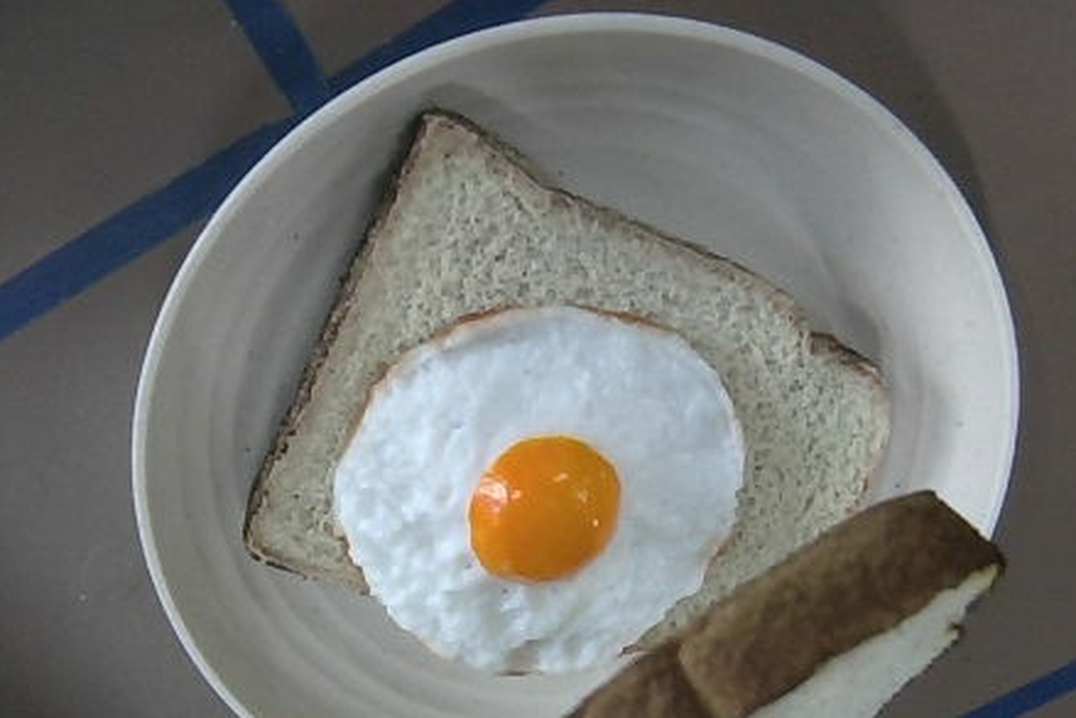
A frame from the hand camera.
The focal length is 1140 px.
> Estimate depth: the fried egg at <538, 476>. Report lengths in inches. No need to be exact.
10
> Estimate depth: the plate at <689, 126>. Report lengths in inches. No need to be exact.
9
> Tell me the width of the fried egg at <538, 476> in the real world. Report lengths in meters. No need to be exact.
0.09
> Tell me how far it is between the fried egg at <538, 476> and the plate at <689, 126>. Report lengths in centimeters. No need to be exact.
8
